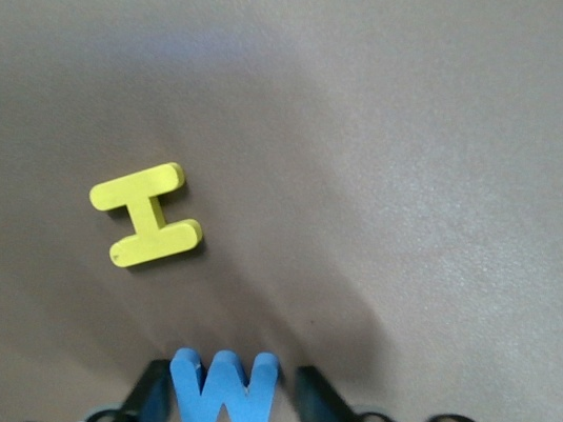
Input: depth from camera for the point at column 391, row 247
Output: 14.1 centimeters
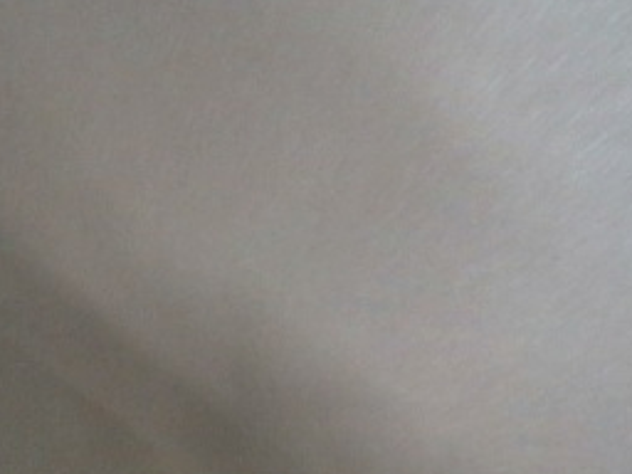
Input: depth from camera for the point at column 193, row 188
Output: 15.7 centimeters
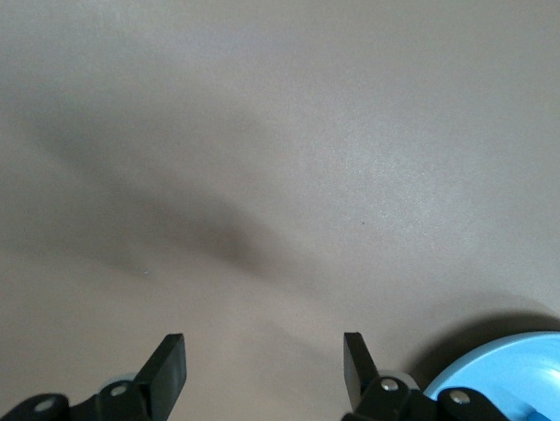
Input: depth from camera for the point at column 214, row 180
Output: 22.5 centimeters
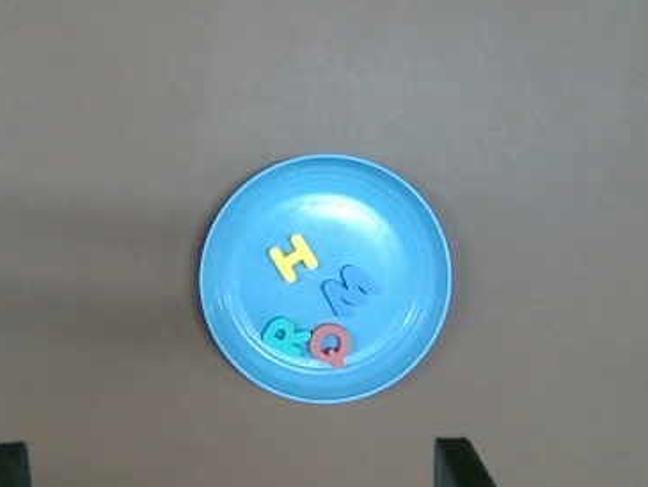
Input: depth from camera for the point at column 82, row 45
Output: 52.8 centimeters
